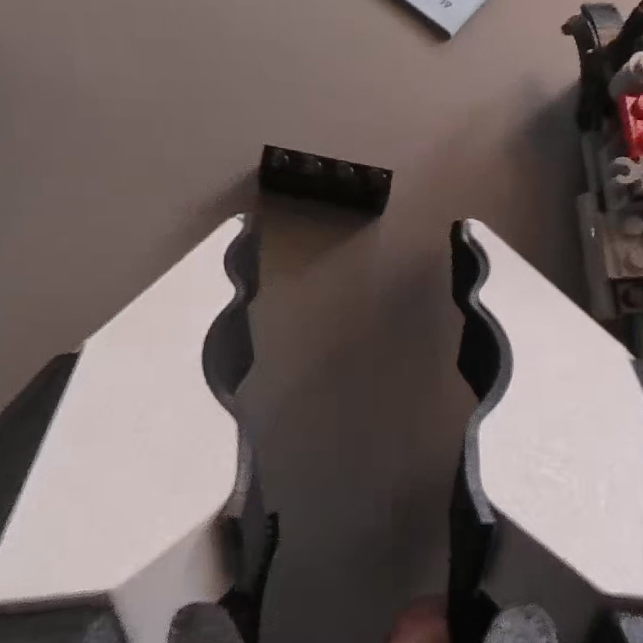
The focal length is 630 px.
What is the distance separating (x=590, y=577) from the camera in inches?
2.55

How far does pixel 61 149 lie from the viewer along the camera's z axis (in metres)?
0.160

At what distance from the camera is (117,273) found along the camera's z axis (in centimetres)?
15.5

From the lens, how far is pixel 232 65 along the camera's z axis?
16.5 cm

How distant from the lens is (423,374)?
15.2 cm
